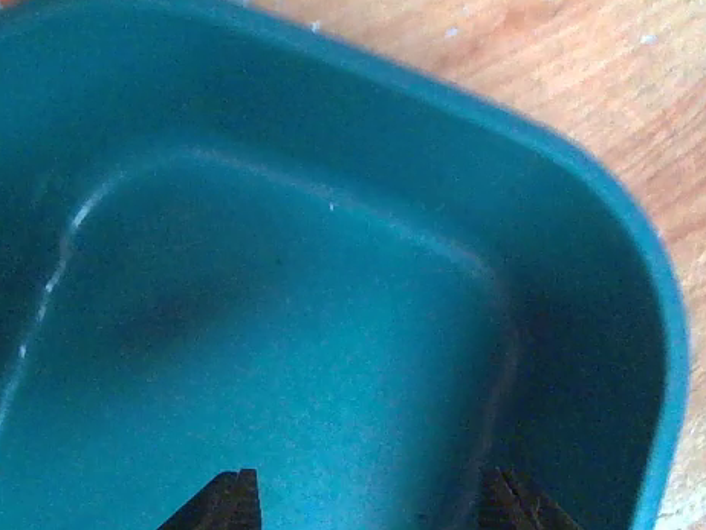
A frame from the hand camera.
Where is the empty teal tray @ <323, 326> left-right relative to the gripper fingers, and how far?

1.3 centimetres left.

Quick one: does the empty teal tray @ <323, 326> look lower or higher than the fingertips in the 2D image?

Higher.

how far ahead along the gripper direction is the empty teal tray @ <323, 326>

8.1 centimetres.

